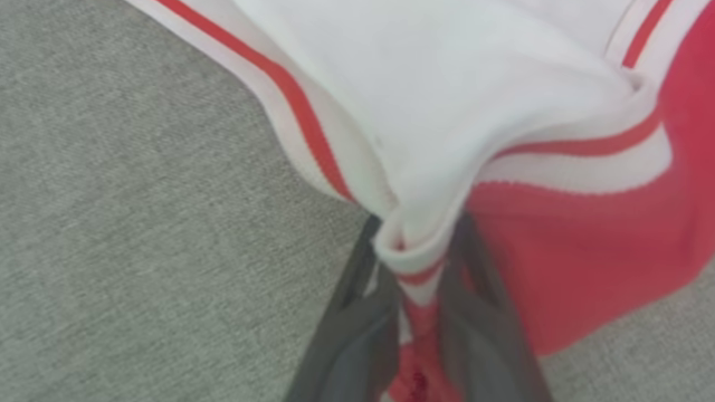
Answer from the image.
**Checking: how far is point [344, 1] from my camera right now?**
I'd say 11.3 centimeters.

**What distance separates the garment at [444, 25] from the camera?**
10.7 centimeters, roughly.

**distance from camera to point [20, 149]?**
It's about 15.8 centimeters away.

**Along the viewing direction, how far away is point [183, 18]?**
The camera is 15.4 centimeters from point [183, 18].

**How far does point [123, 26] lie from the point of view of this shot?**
I'd estimate 15.8 centimeters.

